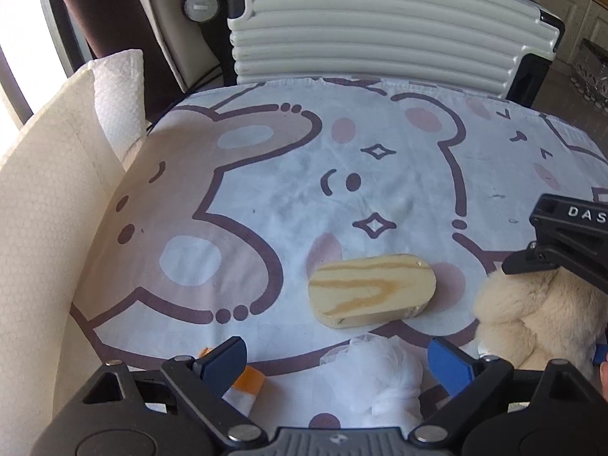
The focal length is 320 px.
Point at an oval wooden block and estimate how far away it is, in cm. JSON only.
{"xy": [375, 290], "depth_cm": 22.2}
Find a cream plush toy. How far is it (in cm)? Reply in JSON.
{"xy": [534, 318], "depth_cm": 18.3}
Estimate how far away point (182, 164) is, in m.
0.318
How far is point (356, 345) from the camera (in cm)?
19.0
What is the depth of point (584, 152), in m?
0.371
